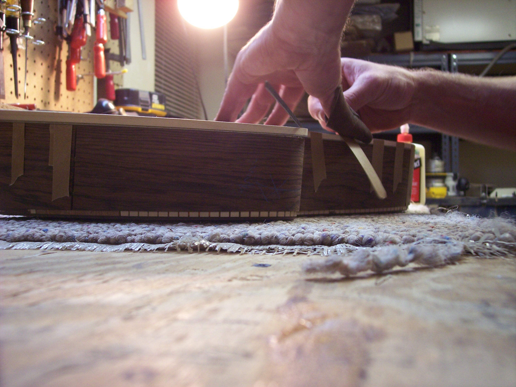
Q: The yellow and black toolbox or the white glue bottle seen at (x=417, y=167): which one is nearer the camera?
a: the white glue bottle b: the yellow and black toolbox
A: a
Q: Looking at this picture, how long is the white glue bottle seen at (x=417, y=167)?
a: 188mm b: 41mm c: 88mm d: 19mm
A: a
Q: Estimate the camera's range to the wooden handle tool seen at (x=353, y=132).
a: 1048mm b: 1544mm c: 711mm d: 483mm
A: c
